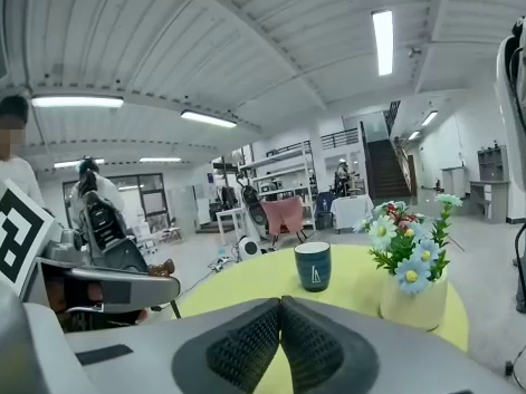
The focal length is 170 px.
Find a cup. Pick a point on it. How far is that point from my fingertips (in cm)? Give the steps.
Where the fingertips would meet: at (270, 293), depth ≈ 10.7 cm
Cup: at (312, 265), depth ≈ 34.3 cm
Ahead = object depth − fingertip depth = 34.3 − 10.7 = 23.6 cm
Right of the fingertips ≈ 7.3 cm
Down from the fingertips ≈ 5.4 cm
Straight-line distance = √(ahead² + right² + down²) = √(23.6² + 7.3² + 5.4²) = 25.3 cm
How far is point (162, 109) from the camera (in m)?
2.445
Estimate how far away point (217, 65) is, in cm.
200.9
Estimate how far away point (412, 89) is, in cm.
274.5
